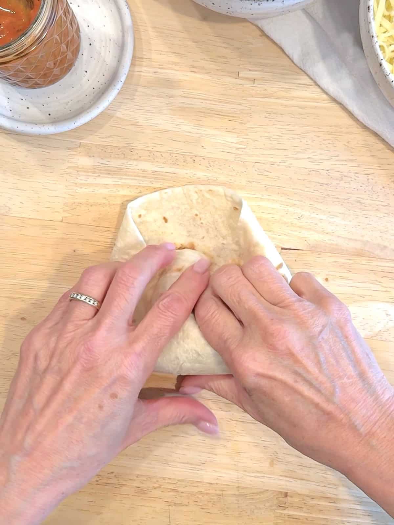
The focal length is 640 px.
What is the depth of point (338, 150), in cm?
46.1
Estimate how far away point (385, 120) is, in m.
0.45
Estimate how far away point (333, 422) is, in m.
0.37
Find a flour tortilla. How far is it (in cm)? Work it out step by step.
Position in the image: (193, 240)
Opposite edges: (185, 374), (197, 185)
Apparent size = √((197 − 185)² + (374 − 185)²) = 189 px
True size ≈ 13.2 cm
Distance = focal length × true size ÷ apparent size = 640 × 13.2 ÷ 189 = 44.7 cm
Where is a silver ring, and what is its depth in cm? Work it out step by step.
Position in the image: (85, 300)
Opposite edges: (70, 294), (101, 305)
Apparent size = √((101 − 70)² + (305 − 294)²) = 33 px
True size ≈ 2.0 cm
Distance = focal length × true size ÷ apparent size = 640 × 2.0 ÷ 33 = 38.8 cm
